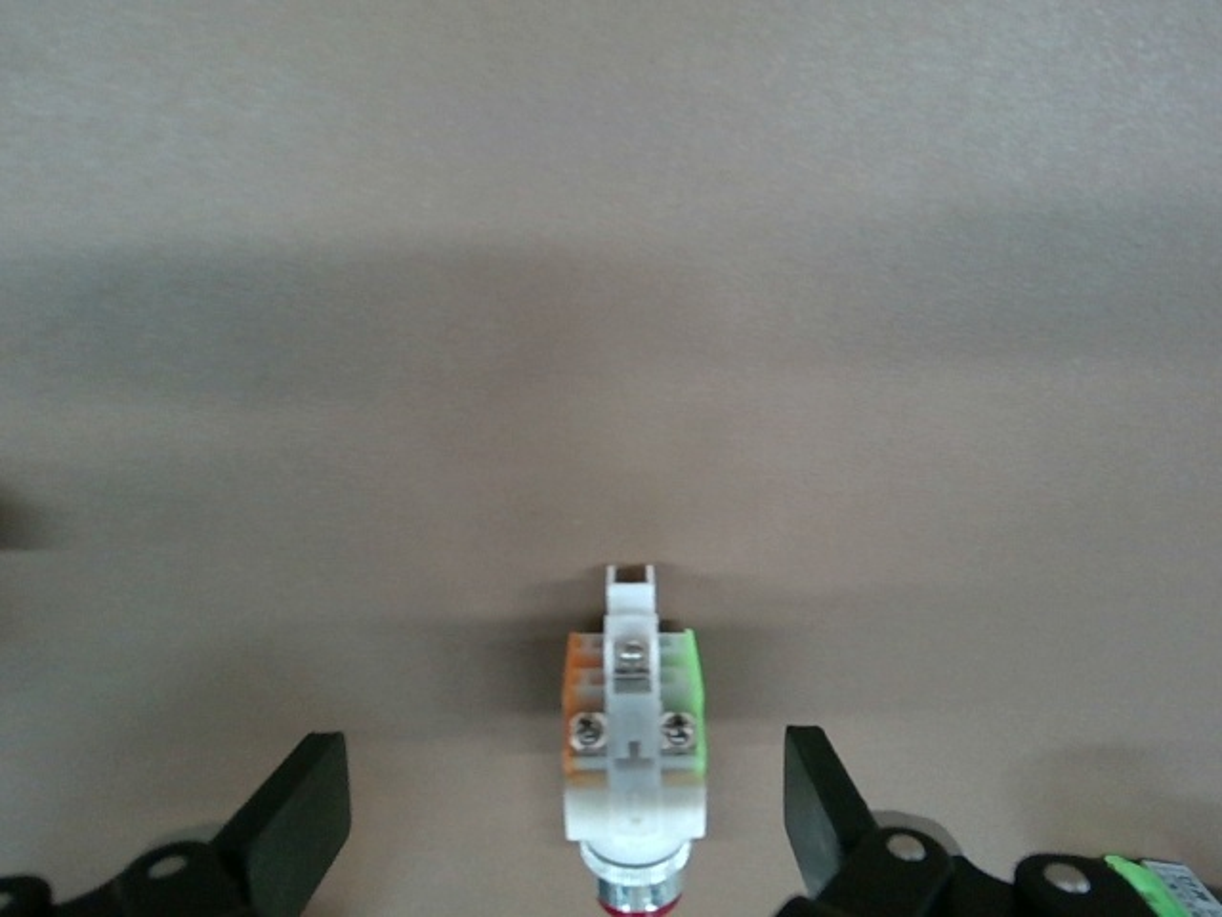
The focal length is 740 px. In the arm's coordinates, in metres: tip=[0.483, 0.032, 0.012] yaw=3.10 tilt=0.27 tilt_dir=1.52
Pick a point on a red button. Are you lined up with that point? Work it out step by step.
Red button: pixel (632, 753)
Spot straight below the gripper: (570, 746)
Gap right in the image ≈ 0.014 m
Gap up in the image ≈ 0.009 m
Image right, in the arm's axes = (cos(yaw), sin(yaw)) = (cos(3.10), sin(3.10)) = (-0.999, 0.042)
Image up, in the arm's axes = (-sin(yaw), cos(yaw)) = (-0.042, -0.999)
Move = gap right × image right + gap up × image up = 0.014 × (-0.999, 0.042) + 0.009 × (-0.042, -0.999) = (-0.014, -0.008) m
Goal = tip + move = (0.483, 0.032) + (-0.014, -0.008) = (0.469, 0.024) m
Length of the move = √((-0.014)² + (-0.008)²) = 0.016 m
Lined up (within 0.02 m)? 0.016 < 0.02, so yes
